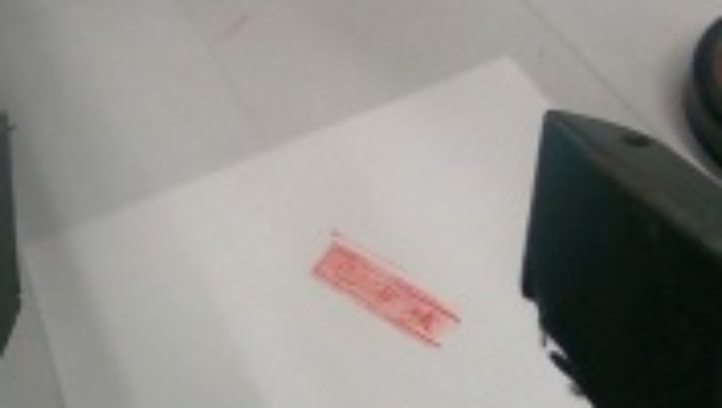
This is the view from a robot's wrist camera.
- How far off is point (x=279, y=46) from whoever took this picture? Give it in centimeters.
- Roughly 26.8 cm.
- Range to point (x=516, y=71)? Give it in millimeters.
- I'd estimate 261 mm.
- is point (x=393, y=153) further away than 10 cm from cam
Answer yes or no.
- Yes
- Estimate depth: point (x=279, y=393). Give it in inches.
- Estimated at 8.1 in.
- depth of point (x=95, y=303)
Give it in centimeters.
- Point (x=95, y=303) sits about 21.9 cm away.
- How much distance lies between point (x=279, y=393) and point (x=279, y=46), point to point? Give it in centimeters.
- I'd say 11.0 cm.
